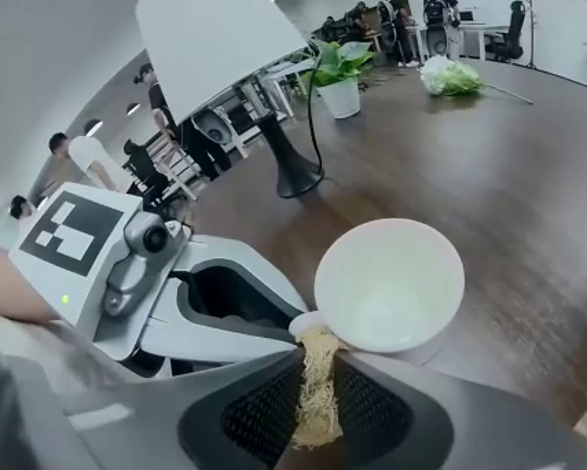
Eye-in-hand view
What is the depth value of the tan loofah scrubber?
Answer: Looks like 0.102 metres.
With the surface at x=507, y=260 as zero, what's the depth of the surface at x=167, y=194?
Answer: Roughly 3.022 metres farther from the camera.
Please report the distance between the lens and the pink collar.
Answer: I can't spot any pink collar.
